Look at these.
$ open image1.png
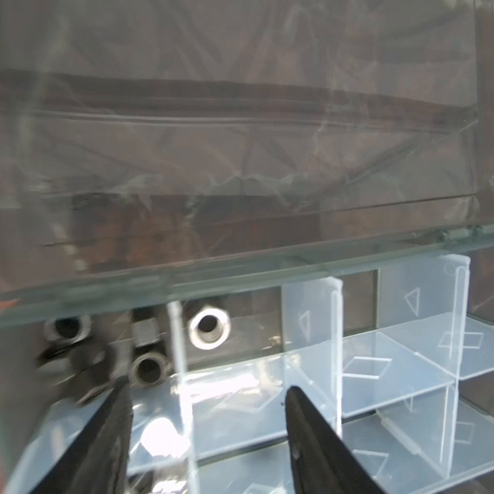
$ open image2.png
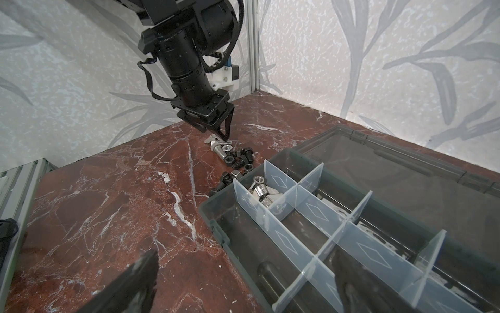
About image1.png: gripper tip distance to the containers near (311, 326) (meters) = 0.076
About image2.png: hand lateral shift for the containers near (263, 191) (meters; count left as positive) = -0.035
